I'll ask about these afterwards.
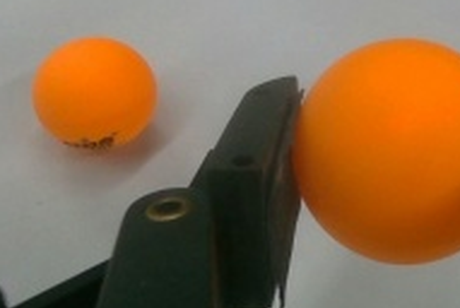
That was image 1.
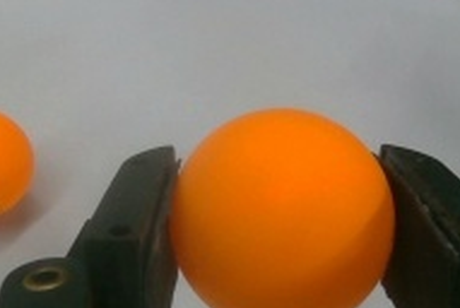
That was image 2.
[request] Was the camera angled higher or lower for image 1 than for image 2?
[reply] lower
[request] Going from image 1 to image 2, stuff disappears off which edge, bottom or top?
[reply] bottom
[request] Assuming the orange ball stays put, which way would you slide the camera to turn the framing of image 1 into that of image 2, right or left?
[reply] right
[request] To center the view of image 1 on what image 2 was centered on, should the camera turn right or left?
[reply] right
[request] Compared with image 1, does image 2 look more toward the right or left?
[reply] right
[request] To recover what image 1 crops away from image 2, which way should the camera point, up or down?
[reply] up
